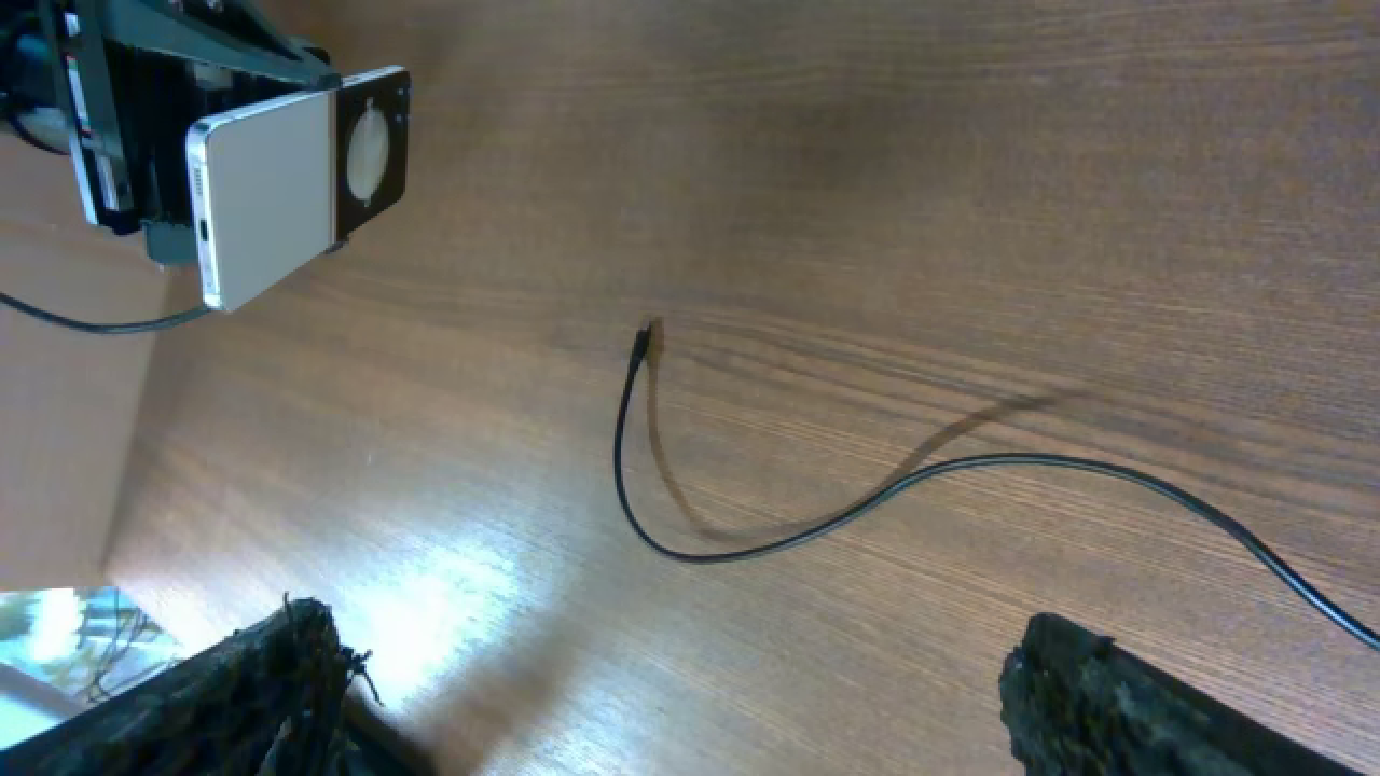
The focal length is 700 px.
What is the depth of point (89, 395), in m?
0.797
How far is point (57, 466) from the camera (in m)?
0.785
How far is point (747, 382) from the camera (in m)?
0.399
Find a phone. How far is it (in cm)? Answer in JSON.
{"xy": [294, 158], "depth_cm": 28.1}
